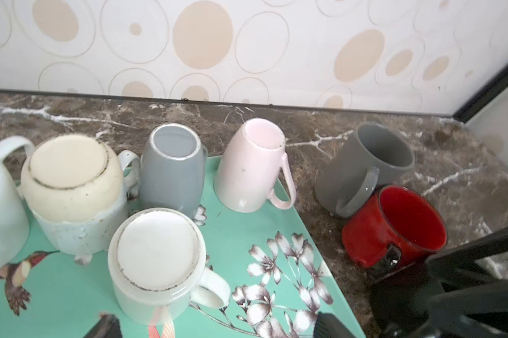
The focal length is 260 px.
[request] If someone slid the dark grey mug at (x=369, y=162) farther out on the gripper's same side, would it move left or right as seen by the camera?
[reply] right
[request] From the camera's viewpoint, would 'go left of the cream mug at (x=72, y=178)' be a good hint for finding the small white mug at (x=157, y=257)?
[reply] no
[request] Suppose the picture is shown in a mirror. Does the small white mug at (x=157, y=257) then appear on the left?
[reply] no
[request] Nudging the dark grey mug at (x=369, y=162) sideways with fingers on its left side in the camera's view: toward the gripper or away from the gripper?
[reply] away from the gripper
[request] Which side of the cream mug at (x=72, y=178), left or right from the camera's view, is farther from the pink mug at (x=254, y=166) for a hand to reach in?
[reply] left
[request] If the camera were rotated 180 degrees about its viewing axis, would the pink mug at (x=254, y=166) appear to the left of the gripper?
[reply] yes
